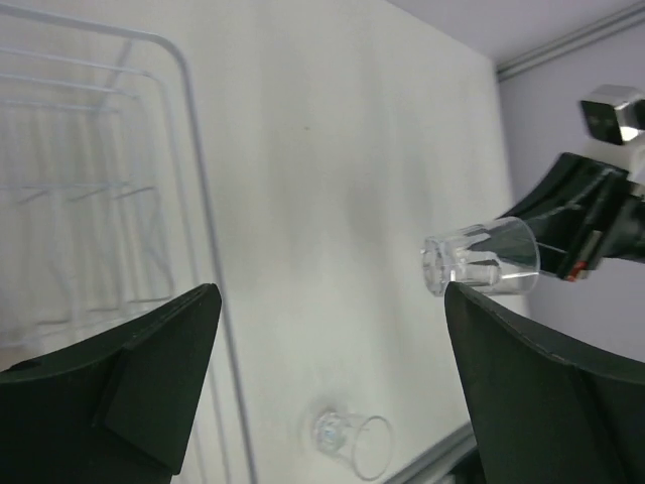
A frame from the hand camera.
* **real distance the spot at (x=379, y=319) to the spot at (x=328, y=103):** 298mm
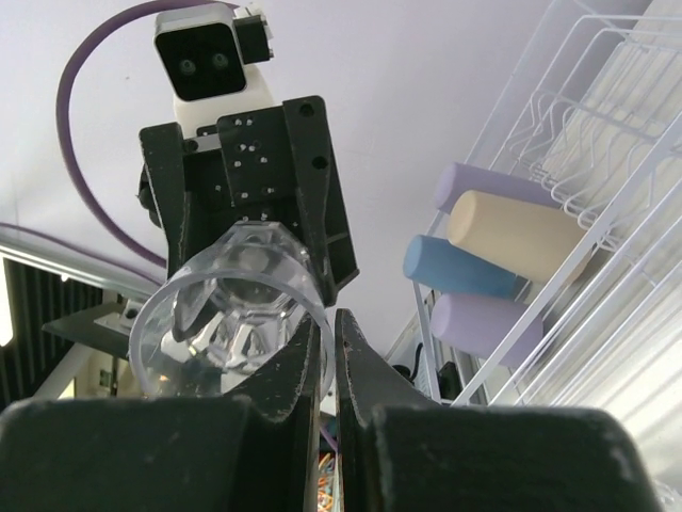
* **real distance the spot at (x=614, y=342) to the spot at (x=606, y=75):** 353mm
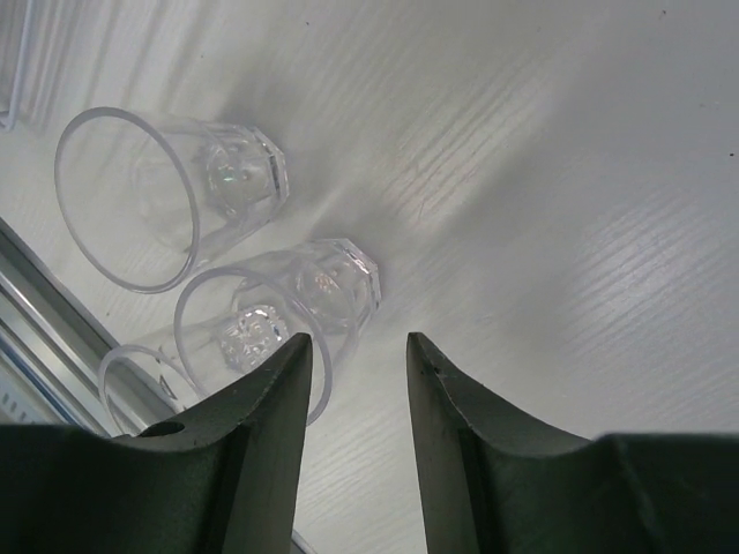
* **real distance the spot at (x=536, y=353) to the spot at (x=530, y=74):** 110mm
